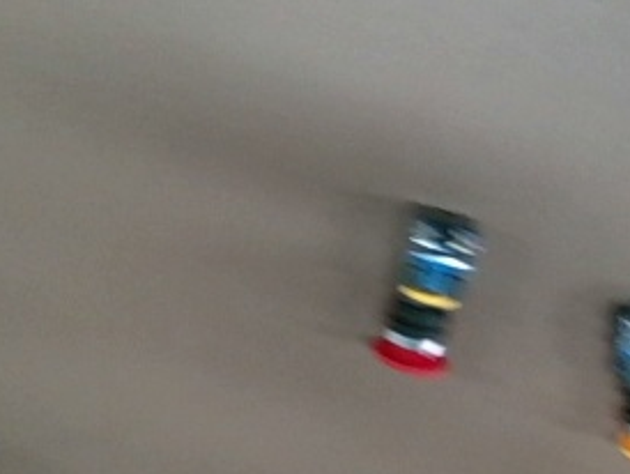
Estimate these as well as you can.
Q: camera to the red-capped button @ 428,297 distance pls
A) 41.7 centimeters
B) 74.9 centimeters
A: A
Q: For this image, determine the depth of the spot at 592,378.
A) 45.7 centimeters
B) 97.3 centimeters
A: A
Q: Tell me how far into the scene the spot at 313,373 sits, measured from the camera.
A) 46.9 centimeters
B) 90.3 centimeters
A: A
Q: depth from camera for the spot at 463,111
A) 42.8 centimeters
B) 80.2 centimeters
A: A
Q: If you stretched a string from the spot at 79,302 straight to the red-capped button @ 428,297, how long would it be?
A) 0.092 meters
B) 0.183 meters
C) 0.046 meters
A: B
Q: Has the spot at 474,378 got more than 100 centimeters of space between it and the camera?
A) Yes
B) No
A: B
